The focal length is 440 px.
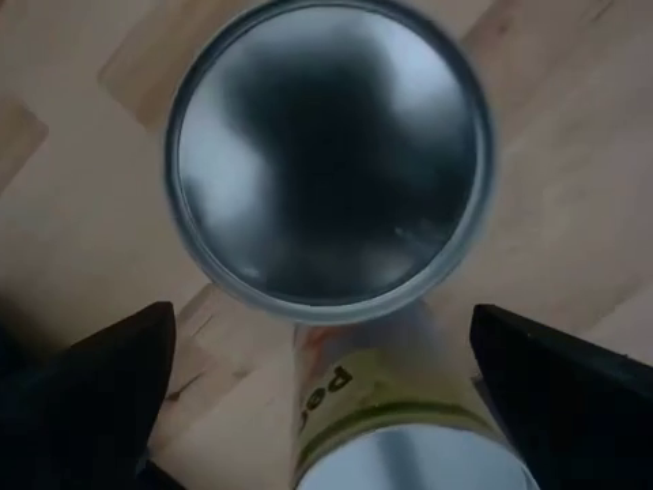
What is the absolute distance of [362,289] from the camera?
0.10m

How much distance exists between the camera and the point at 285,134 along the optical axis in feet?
0.31

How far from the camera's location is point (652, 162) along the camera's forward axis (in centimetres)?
20.3

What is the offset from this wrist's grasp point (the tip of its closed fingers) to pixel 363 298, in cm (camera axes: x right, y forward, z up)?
(0.7, -0.5, 0.7)

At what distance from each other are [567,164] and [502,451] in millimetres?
133

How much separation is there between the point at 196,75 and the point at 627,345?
0.24m

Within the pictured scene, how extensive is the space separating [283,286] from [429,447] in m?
0.06

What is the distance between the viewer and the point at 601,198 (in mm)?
207

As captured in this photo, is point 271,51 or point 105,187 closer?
point 271,51

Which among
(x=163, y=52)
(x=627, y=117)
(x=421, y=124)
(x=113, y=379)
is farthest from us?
(x=627, y=117)

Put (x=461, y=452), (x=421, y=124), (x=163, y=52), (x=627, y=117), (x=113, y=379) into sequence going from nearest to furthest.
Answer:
(x=113, y=379) < (x=421, y=124) < (x=461, y=452) < (x=163, y=52) < (x=627, y=117)

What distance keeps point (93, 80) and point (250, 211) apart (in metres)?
0.13

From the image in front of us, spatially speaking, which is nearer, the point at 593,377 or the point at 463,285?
the point at 593,377

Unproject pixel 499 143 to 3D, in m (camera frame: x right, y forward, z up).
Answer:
(0.074, 0.196, 0.044)

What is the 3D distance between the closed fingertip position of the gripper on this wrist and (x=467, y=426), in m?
0.05

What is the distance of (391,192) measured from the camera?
10.0 cm

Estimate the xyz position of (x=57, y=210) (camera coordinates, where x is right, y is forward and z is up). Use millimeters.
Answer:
(-122, 190, 16)

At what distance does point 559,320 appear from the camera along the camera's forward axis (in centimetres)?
22.4

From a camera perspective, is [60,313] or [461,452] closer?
[461,452]

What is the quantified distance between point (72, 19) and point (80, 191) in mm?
70

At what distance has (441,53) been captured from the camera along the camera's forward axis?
92mm

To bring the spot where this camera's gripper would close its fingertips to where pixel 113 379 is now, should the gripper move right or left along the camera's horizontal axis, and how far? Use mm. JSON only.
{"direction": "left", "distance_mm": 36}

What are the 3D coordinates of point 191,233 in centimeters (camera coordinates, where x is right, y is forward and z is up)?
(-3.2, 10.0, 0.3)

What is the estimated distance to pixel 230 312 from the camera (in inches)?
8.27

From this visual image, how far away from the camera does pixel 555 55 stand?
0.19 m

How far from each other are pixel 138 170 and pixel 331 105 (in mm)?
126

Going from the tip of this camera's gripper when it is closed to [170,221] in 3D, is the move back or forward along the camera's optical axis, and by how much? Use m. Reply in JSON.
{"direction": "forward", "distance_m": 0.086}
